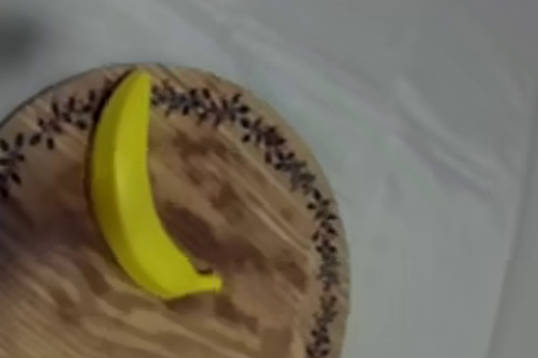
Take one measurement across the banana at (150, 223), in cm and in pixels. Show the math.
Physical size ≈ 12.1 cm
Edge pixels: (107, 102), (176, 297)
Apparent size = √((176 − 107)² + (297 − 102)²) = 207 px
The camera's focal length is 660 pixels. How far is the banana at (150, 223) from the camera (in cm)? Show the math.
Distance from the camera = focal length × physical size / apparent size = 660 × 12.1 / 207 = 38.6 cm
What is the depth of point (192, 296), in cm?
42.7
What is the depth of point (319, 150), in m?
0.481
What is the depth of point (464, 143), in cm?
57.5
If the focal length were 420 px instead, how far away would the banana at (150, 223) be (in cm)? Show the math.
Distance from the camera = focal length × physical size / apparent size = 420 × 12.1 / 207 = 24.6 cm
